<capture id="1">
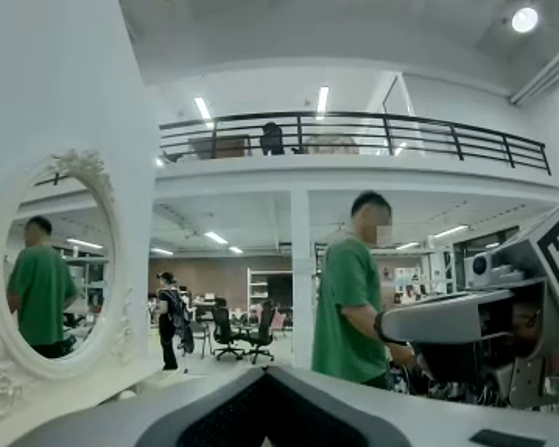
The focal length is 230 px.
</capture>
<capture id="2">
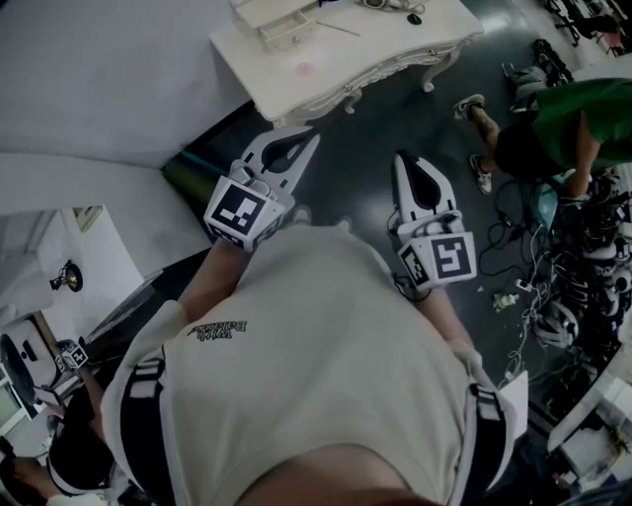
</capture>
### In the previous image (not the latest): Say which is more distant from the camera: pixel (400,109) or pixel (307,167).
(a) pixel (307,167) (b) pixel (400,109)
b

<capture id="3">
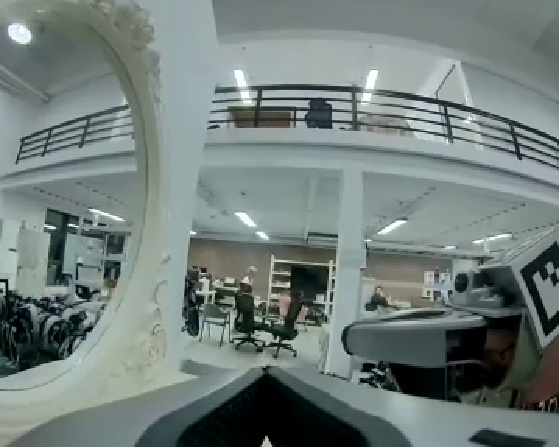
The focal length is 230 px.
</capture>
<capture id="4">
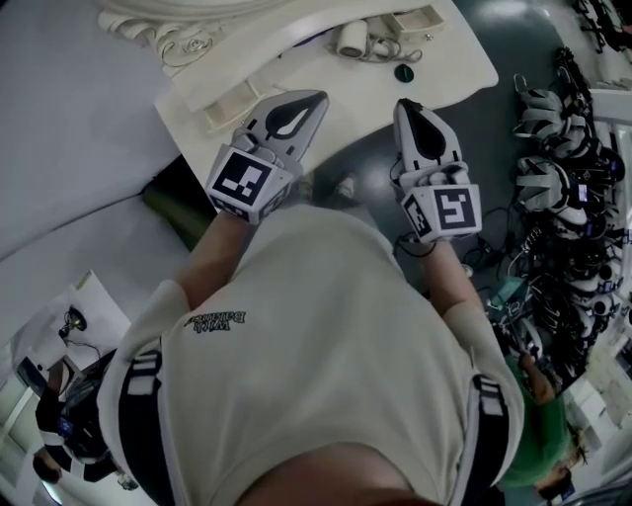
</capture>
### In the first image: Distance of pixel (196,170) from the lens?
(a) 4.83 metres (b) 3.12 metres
b

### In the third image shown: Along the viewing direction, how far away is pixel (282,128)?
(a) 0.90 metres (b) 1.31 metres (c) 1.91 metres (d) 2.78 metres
d

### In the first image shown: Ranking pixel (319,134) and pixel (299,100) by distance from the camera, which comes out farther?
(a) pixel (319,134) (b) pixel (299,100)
b

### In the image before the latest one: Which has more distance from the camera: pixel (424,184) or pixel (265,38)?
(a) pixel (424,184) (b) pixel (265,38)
b

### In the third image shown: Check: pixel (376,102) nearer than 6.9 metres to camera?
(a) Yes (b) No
a

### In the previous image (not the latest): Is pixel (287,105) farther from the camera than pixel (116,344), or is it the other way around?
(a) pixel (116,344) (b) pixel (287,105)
b

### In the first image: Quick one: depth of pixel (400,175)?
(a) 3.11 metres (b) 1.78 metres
a

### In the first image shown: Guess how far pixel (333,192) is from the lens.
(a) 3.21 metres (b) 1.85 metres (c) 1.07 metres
a

